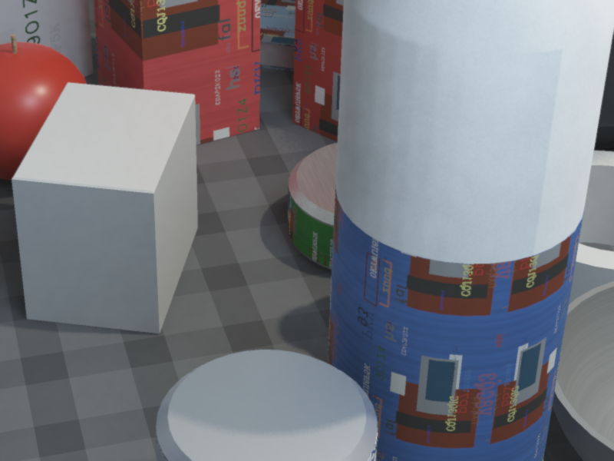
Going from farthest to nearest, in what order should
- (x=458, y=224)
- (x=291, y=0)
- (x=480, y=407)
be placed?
(x=291, y=0)
(x=480, y=407)
(x=458, y=224)

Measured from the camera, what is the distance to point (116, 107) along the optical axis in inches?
27.47

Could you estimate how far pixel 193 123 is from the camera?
714 millimetres

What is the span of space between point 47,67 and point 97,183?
0.139 metres

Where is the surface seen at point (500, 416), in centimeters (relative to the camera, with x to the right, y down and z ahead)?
(7.0, 6.7, 51.7)

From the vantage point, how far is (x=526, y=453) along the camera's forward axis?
54.0cm

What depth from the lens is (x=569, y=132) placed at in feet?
1.499

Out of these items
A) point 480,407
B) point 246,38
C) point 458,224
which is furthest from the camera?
point 246,38

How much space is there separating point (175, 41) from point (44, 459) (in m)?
0.265

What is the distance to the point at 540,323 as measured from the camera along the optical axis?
50.1 centimetres

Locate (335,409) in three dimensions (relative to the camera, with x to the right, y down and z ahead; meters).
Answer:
(0.009, 0.060, 0.480)

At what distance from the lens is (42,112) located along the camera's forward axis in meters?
0.749

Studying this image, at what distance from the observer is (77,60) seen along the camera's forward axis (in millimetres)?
878

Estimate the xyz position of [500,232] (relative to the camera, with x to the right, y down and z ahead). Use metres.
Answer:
(0.063, 0.001, 0.468)

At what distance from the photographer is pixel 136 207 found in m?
0.644

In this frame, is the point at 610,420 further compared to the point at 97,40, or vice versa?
the point at 97,40

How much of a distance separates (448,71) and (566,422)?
198 mm

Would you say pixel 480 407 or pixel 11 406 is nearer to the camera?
pixel 480 407

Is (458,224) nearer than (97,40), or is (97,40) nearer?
(458,224)

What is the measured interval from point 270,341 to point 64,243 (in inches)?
4.23

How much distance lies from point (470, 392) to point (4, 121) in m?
0.340

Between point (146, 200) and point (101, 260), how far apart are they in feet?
0.140

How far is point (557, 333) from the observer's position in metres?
0.517
